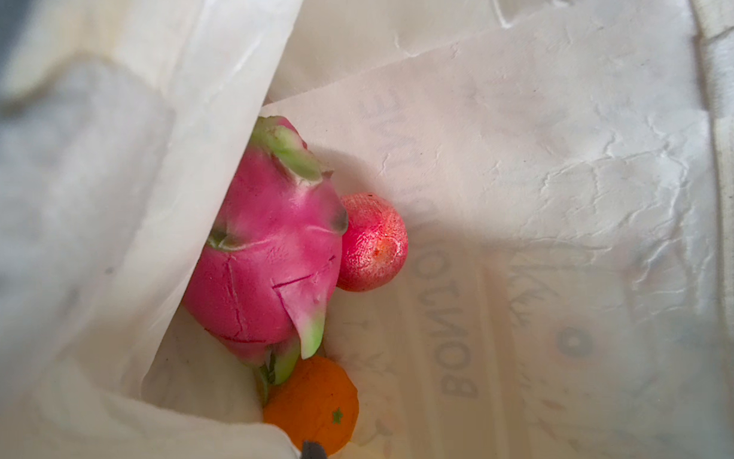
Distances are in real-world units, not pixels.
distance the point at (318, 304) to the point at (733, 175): 20.3 cm
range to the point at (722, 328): 25.4 cm
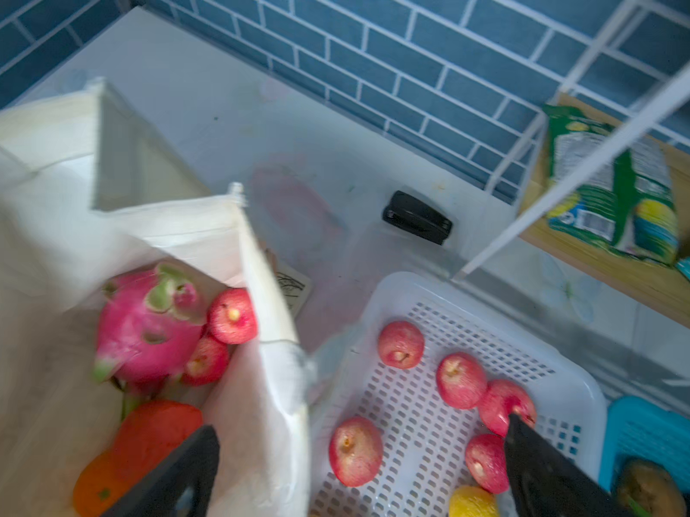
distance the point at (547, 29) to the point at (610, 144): 22.3 cm
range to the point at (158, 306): 23.8 cm
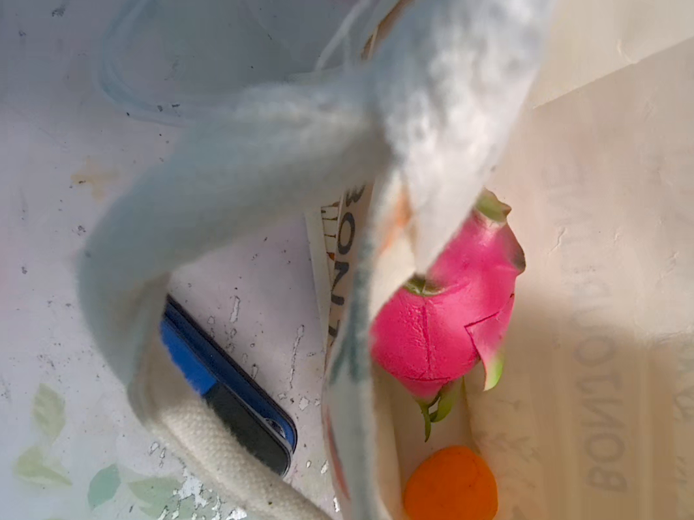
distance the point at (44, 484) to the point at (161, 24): 27.2 cm
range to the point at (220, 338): 30.2 cm
